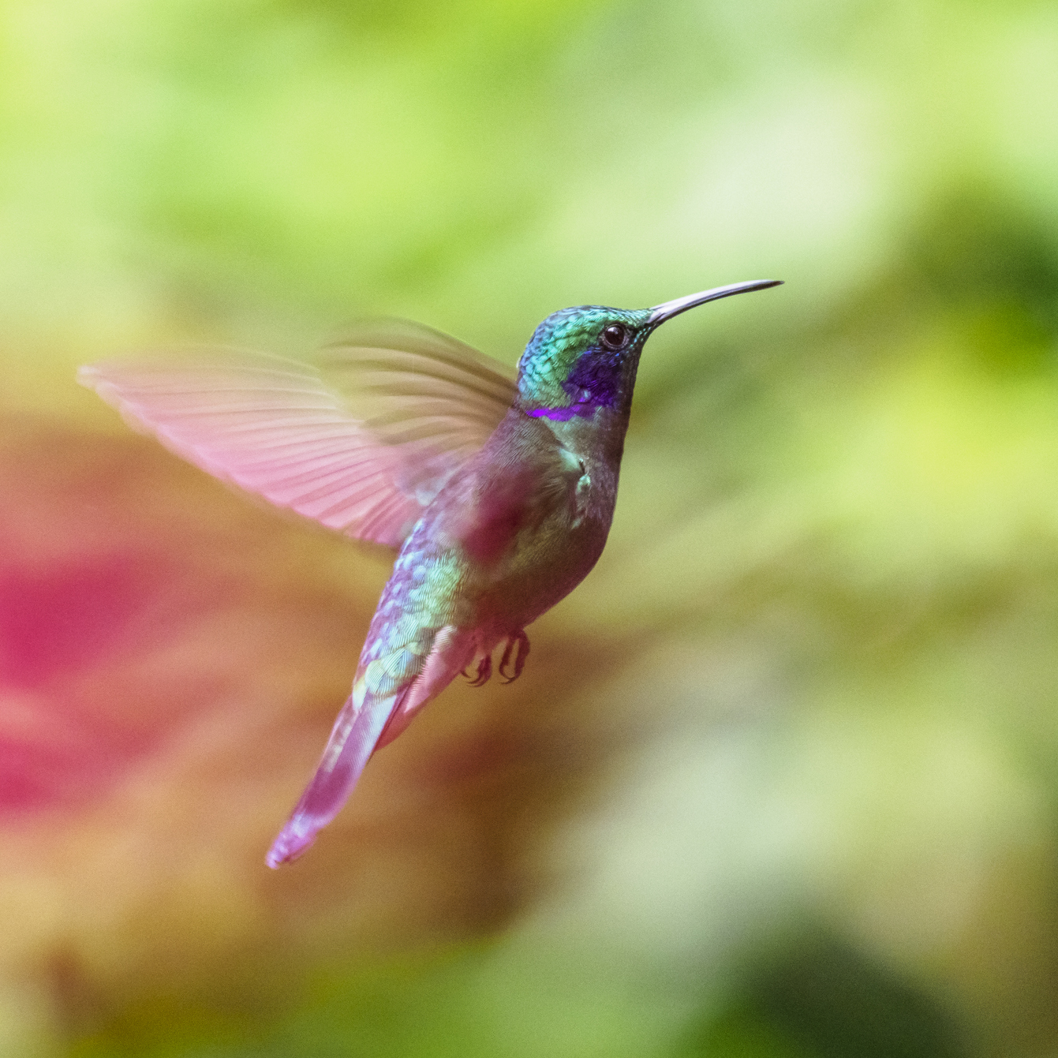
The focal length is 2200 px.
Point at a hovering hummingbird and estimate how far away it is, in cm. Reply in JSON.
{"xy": [418, 485], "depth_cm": 24.6}
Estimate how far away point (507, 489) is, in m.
0.228
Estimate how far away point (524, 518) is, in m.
0.229
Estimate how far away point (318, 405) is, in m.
0.245
